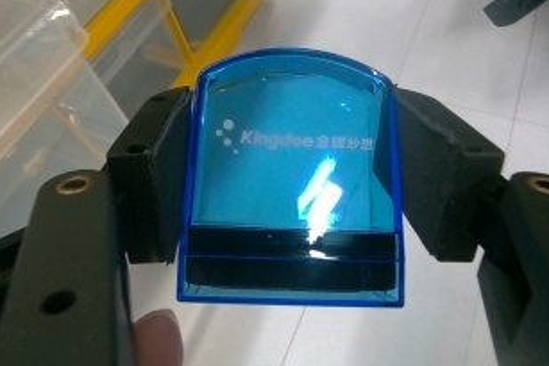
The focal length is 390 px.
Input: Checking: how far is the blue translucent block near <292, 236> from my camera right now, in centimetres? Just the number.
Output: 9.2
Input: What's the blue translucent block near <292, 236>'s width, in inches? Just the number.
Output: 2.0
